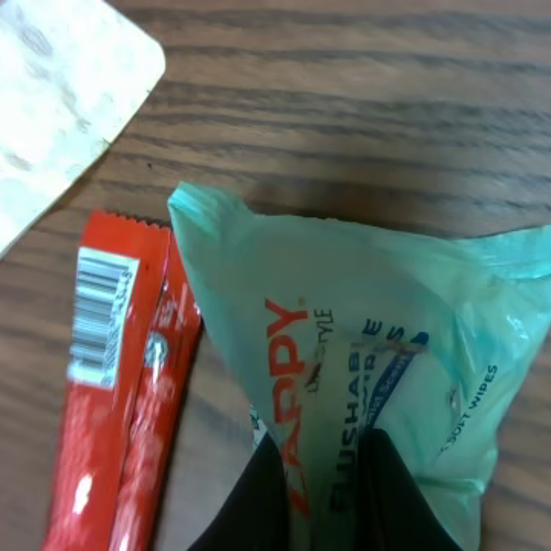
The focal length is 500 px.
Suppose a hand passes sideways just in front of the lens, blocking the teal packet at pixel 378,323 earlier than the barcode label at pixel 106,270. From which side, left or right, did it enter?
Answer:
Right.
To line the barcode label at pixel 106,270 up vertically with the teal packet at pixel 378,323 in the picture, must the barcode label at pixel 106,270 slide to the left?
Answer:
No.
